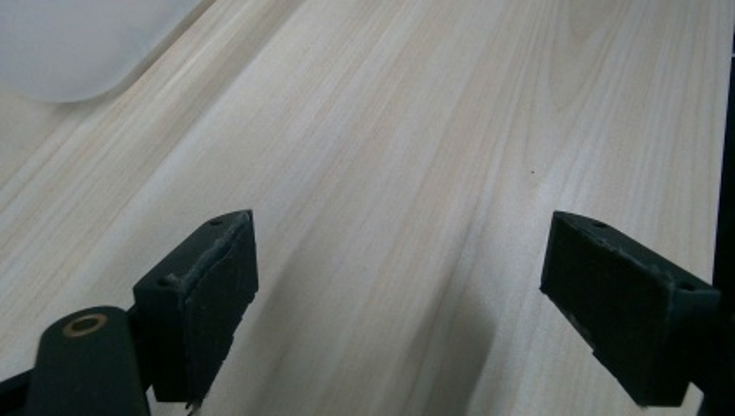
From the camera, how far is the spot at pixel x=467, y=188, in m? 0.136 metres
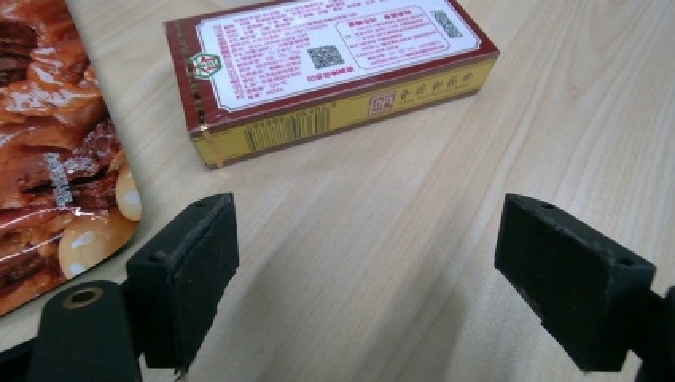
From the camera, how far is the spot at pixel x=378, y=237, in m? 0.125 metres
